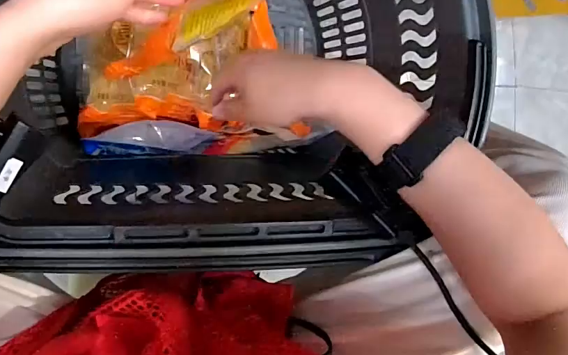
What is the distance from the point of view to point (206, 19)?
38.6 centimetres

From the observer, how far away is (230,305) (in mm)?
337

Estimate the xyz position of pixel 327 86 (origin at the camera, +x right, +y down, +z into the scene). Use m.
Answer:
(0.029, -0.058, 0.275)

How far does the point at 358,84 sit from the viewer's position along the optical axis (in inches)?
10.62

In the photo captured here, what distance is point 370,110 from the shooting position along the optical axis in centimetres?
26.5

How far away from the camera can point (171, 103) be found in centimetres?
45.2

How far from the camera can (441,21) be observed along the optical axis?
395 mm

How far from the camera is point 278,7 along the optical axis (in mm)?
641

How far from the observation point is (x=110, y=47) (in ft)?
1.428

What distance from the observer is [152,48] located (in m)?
0.335
